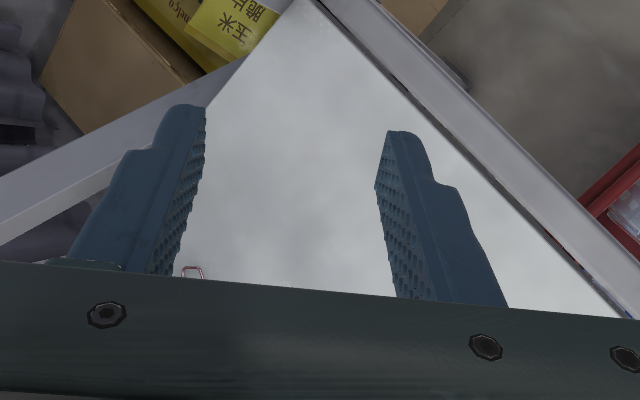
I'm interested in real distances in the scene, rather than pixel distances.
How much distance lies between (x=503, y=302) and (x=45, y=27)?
0.833 m

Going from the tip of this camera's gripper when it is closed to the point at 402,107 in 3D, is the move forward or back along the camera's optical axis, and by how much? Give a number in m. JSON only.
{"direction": "forward", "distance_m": 0.080}

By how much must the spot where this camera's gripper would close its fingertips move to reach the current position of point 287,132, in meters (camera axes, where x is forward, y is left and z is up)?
(0.103, 0.008, 0.017)

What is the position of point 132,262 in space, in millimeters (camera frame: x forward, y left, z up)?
(97, 34, -11)

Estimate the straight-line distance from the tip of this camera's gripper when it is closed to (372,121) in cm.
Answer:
9.4

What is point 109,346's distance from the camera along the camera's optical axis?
0.214ft

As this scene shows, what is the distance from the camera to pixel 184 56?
0.720m

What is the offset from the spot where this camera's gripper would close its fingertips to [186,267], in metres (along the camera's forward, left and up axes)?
(0.130, 0.064, -0.052)

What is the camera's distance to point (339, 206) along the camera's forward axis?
0.846 ft

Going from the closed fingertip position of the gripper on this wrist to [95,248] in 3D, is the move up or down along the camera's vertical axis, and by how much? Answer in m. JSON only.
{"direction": "down", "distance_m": 0.024}

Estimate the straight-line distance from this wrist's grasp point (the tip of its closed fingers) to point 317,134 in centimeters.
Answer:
9.8

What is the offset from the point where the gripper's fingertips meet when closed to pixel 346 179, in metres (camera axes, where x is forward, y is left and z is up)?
(0.093, -0.020, -0.006)

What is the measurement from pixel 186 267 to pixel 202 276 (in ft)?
0.036

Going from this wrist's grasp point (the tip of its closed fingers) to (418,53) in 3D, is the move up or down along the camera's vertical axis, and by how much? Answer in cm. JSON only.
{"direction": "up", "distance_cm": 4.9}

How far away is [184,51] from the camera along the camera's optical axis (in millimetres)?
737

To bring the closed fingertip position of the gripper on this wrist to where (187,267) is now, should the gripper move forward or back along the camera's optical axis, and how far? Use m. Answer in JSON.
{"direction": "forward", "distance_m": 0.130}

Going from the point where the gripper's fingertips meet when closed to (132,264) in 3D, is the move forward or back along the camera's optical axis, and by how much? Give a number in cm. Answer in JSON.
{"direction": "back", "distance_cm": 6.6}

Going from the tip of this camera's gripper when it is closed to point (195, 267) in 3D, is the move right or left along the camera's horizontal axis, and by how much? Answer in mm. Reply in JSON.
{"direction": "left", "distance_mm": 59}

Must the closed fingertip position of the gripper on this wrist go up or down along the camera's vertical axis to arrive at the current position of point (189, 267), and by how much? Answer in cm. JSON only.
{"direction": "down", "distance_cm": 5.2}
